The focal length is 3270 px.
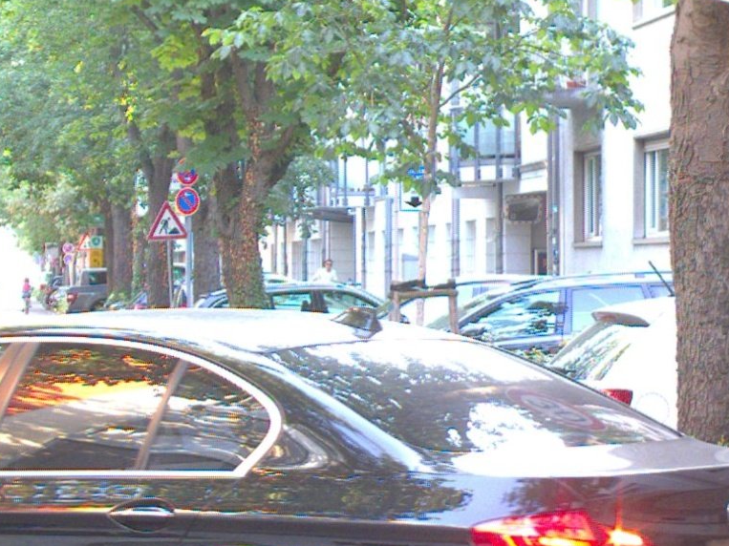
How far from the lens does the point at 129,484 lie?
30.2ft

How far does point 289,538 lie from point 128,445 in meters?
1.17

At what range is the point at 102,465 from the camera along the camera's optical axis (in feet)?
31.8

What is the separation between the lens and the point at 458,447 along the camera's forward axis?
9.43 m

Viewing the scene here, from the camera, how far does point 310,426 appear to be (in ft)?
29.4

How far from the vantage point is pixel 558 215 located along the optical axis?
58.3m

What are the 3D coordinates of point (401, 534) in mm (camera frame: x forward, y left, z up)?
(8866, -100, -704)

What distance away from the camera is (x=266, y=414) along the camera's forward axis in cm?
887

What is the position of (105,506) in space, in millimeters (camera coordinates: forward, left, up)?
(9201, 728, -651)

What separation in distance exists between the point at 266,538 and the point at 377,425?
48 cm

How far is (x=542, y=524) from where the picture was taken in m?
8.43

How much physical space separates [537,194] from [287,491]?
49.4 metres

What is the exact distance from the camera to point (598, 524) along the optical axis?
28.0 feet

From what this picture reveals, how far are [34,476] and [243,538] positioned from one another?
146cm

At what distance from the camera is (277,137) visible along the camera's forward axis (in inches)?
1547

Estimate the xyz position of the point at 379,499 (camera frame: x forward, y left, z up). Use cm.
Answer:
(878, -4, -60)
